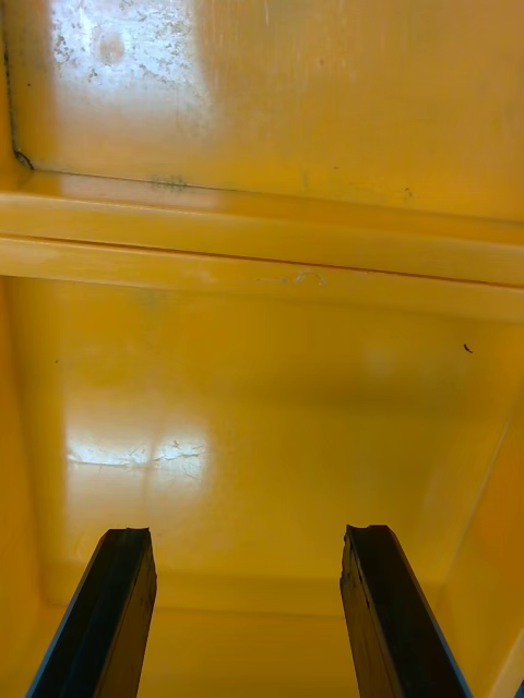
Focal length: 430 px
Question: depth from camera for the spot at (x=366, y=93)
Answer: I'd say 19.9cm.

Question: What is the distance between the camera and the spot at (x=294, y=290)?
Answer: Its depth is about 16.7cm.

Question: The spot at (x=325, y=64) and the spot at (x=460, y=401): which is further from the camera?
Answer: My answer is the spot at (x=460, y=401).

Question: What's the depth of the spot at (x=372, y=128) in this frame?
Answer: Close to 20.4cm.

